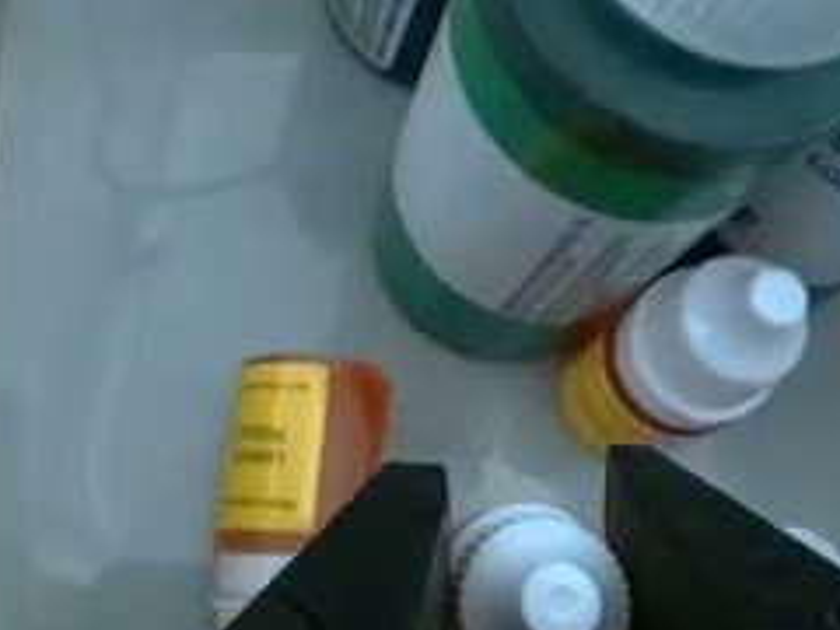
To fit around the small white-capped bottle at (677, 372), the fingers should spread 0.017 meters.
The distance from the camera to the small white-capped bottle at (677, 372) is 0.123 meters.
